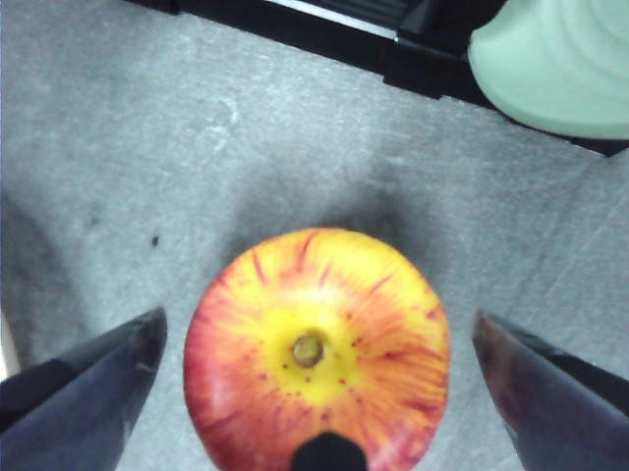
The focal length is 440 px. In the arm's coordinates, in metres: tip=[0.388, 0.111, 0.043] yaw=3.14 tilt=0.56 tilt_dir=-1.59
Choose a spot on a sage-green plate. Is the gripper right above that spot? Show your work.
Sage-green plate: pixel (555, 64)
Spot straight below the gripper: (321, 319)
Gap right in the picture ≈ 0.063 m
Gap up in the picture ≈ 0.070 m
Picture right, in the arm's axes = (cos(yaw), sin(yaw)) = (cos(3.14), sin(3.14)) = (-1.000, 0.002)
Picture up, in the arm's axes = (-sin(yaw), cos(yaw)) = (-0.002, -1.000)
Move = gap right × picture right + gap up × picture up = 0.063 × (-1.000, 0.002) + 0.070 × (-0.002, -1.000) = (-0.063, -0.070) m
Goal = tip + move = (0.388, 0.111) + (-0.063, -0.070) = (0.325, 0.041) m
Length of the move = √((-0.063)² + (-0.070)²) = 0.094 m
Lined up (within 0.02 m)? 0.094 ≥ 0.02, so no
